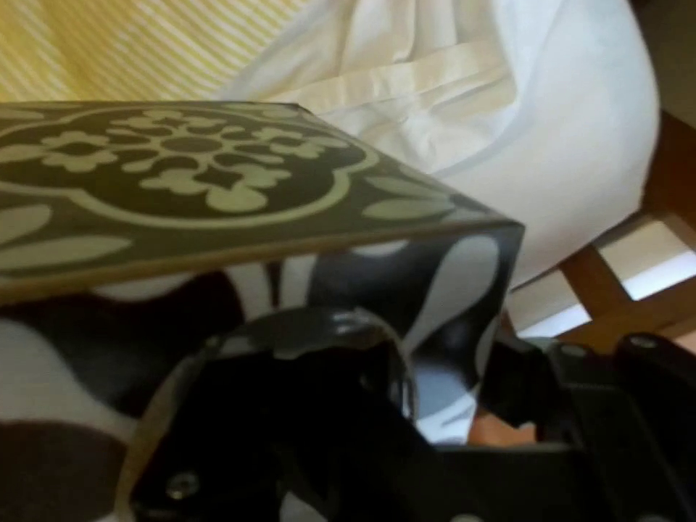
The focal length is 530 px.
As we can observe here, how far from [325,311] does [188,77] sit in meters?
0.30

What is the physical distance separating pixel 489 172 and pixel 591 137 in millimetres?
79

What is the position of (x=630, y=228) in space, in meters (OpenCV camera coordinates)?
(0.284, -0.033, 0.538)

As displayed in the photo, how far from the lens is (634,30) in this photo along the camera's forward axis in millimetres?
390

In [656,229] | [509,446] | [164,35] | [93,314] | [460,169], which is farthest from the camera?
[656,229]

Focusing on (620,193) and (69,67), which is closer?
(69,67)

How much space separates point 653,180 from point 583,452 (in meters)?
0.52

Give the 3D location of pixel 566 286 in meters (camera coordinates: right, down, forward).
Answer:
(0.203, 0.023, 0.496)

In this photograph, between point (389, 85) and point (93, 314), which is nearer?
point (93, 314)

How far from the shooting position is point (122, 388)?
8.3cm

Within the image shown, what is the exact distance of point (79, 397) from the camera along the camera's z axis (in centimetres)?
8.1

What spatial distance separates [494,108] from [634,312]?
19.4 centimetres

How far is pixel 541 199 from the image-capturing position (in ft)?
1.39

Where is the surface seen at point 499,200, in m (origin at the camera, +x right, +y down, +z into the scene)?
(0.119, -0.048, 0.421)

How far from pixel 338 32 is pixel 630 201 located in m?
0.28

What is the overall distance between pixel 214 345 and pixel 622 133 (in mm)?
409

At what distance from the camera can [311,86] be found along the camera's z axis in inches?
14.16

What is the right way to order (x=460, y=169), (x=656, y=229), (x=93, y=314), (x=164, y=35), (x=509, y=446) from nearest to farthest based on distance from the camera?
1. (x=93, y=314)
2. (x=509, y=446)
3. (x=164, y=35)
4. (x=460, y=169)
5. (x=656, y=229)

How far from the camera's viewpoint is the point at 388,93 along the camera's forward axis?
0.35 m

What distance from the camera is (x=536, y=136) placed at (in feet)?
1.29

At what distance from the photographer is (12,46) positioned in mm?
337

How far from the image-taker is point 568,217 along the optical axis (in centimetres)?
43.4

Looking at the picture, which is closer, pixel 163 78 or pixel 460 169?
pixel 163 78
